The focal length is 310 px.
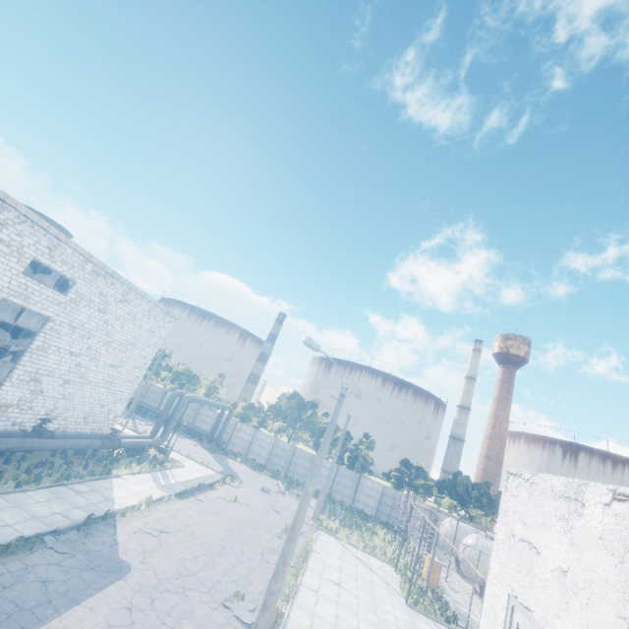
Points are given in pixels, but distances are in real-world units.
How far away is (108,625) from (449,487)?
41.6 meters

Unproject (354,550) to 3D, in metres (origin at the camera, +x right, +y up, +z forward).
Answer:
(2.91, -17.31, 23.03)

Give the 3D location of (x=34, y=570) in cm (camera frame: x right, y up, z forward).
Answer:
(-856, -784, 962)

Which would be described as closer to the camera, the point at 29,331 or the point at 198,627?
the point at 198,627

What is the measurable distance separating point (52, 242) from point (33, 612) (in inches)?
663

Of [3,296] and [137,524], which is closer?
[137,524]

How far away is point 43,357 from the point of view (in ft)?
62.9

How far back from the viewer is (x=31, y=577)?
9.34 m

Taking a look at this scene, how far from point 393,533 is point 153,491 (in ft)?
81.7

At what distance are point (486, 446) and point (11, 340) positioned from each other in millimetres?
77927

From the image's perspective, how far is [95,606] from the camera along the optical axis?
30.3 feet

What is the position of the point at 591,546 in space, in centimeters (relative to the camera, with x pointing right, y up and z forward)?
(493, -414, 561)

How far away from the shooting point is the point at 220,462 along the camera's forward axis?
33062mm

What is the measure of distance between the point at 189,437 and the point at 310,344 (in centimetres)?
3249

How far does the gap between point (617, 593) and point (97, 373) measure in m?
27.8

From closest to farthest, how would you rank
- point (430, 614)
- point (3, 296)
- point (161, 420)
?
1. point (3, 296)
2. point (430, 614)
3. point (161, 420)

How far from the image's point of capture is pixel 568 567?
5949mm

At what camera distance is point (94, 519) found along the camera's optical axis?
13539mm

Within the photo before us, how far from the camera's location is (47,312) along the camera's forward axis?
18.6 m

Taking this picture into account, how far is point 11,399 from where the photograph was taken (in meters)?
18.2

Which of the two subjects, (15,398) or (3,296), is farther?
(15,398)

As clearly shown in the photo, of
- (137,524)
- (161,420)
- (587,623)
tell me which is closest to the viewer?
(587,623)

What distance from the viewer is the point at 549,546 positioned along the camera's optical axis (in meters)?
6.60
